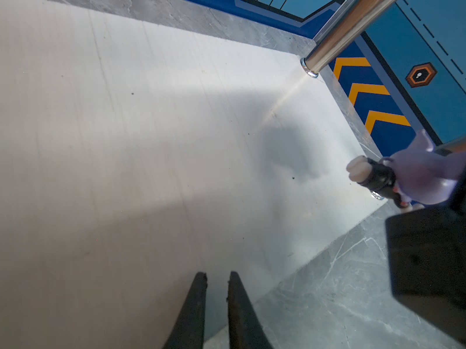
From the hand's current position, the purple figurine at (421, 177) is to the right.
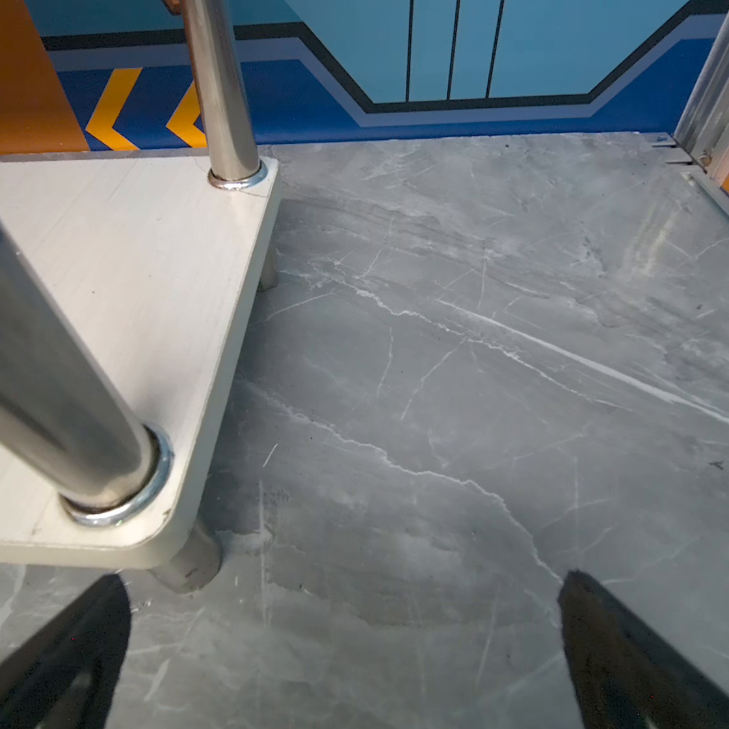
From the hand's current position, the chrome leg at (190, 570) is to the left.
